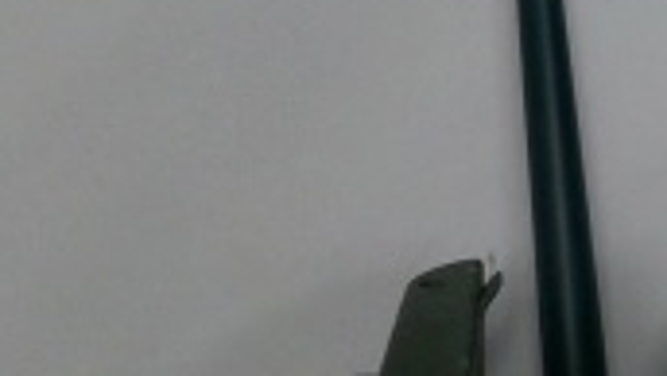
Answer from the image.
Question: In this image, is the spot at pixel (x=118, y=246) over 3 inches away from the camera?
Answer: Yes

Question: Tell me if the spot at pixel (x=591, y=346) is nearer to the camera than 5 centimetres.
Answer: No

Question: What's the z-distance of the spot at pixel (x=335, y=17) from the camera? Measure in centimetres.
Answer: 12.9 centimetres

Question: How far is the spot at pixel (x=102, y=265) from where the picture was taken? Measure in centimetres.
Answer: 12.5 centimetres

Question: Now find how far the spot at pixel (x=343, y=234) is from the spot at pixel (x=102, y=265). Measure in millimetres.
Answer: 34 millimetres

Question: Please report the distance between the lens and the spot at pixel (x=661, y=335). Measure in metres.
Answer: 0.106 metres

